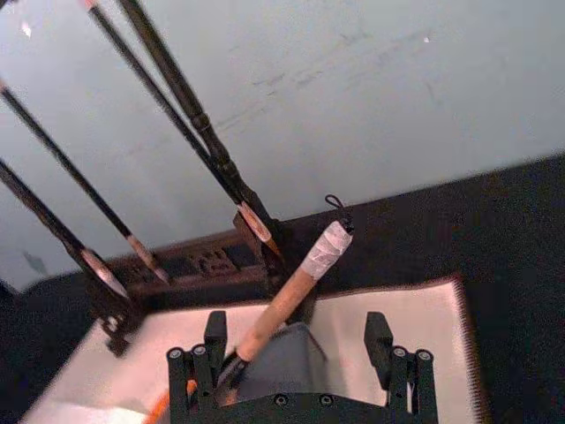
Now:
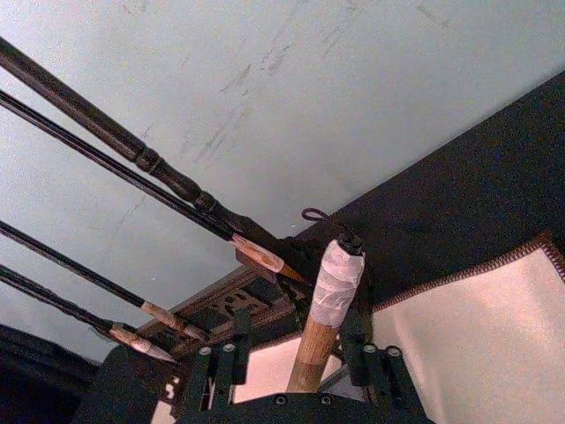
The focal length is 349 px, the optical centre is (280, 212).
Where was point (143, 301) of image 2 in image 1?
[130, 233]
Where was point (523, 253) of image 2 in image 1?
[438, 283]
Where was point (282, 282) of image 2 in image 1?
[264, 251]
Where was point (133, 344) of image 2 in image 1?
[98, 271]
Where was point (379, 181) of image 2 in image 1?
[349, 203]
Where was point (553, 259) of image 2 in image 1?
[456, 291]
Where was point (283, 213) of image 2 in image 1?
hidden
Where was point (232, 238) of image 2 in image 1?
[241, 204]
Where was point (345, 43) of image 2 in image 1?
[364, 88]
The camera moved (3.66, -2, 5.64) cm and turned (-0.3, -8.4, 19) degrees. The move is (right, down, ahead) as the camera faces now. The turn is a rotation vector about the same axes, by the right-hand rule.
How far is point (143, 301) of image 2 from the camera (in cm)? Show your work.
Same point in image 1: (130, 233)
Lens distortion: small
Corrected for the turn = (130, 233) rotated by (0.3, 8.4, -19) degrees = (200, 267)
Shift in x = 200 - 143 = 57 px
Pixels from centre = 200 - 280 = -80 px
Depth = (focal length * move right - pixels from centre * move ahead) / shift = (349 * 3.66 - (-80) * 5.64) / 57 = (1277.34 - (-451.2)) / 57 = 1728.54 / 57 = 30.3 cm
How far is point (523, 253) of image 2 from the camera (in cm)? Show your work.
Same point in image 1: (438, 283)
Lens distortion: small
Corrected for the turn = (438, 283) rotated by (0.3, 8.4, -19) degrees = (520, 218)
Shift in y = 218 - 253 = -35 px
Pixels from centre = 218 - 212 = 6 px
Depth = (focal length * move down - pixels from centre * move ahead) / shift = (349 * (-2) - 6 * 5.64) / (-35) = (-698 - 33.84) / (-35) = -731.84 / (-35) = 20.9 cm
